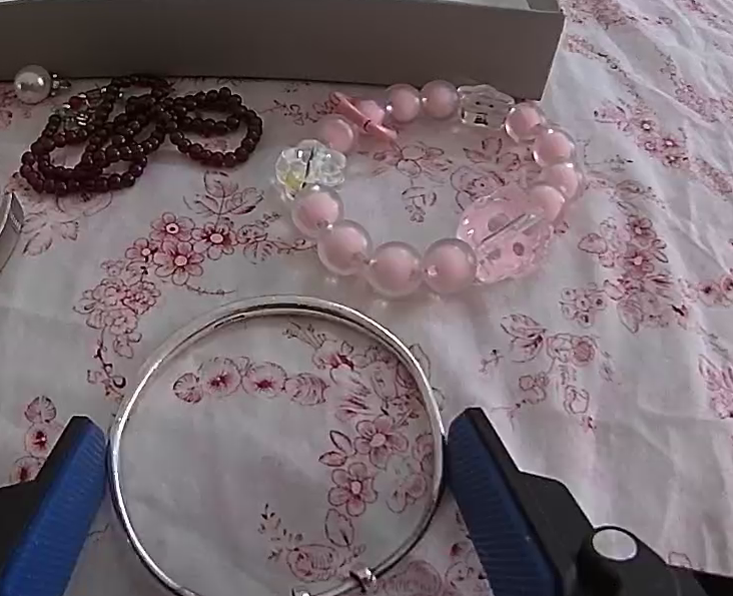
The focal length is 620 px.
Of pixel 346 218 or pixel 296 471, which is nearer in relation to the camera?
pixel 296 471

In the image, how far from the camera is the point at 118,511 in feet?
0.357

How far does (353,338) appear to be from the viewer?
0.457ft

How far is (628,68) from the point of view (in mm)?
224

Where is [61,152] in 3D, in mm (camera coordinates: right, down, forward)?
(-91, -44, 166)

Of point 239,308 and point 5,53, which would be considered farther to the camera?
point 5,53

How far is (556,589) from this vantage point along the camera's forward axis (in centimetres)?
6.9

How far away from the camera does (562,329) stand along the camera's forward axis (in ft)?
0.479

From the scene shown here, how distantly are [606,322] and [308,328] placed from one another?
0.075m

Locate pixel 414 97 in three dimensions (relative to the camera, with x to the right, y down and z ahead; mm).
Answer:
(16, -61, 183)

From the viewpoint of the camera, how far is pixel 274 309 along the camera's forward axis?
14.1 centimetres

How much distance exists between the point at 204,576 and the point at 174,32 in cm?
15.4

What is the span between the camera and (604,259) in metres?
0.161

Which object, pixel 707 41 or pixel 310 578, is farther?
pixel 707 41

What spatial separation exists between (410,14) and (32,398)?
14.7 cm

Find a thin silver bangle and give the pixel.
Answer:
(270, 310)

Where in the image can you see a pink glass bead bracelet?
(441, 249)

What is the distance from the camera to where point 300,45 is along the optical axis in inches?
7.06

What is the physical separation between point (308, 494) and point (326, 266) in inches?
2.22
